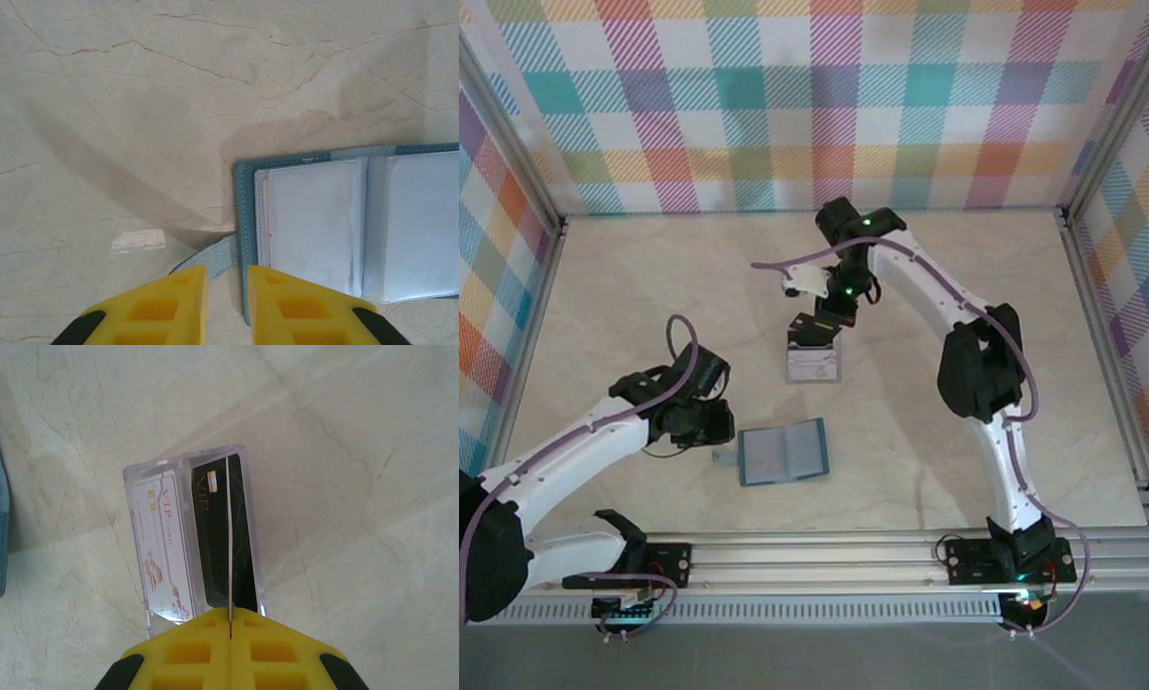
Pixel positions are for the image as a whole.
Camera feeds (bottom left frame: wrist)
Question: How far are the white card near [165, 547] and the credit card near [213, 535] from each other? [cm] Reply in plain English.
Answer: roughly 3.7 cm

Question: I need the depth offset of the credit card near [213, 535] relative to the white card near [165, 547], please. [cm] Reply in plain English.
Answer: Close to -2.2 cm.

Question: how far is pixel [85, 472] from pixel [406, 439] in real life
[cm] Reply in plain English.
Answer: ~21.9 cm

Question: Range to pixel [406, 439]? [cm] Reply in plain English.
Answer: Pixel [406, 439] sits about 18.4 cm away.

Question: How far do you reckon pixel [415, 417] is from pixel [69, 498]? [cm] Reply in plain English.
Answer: Roughly 24.2 cm.

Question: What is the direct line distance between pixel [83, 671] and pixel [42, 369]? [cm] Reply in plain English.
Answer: They're about 22.0 cm apart.

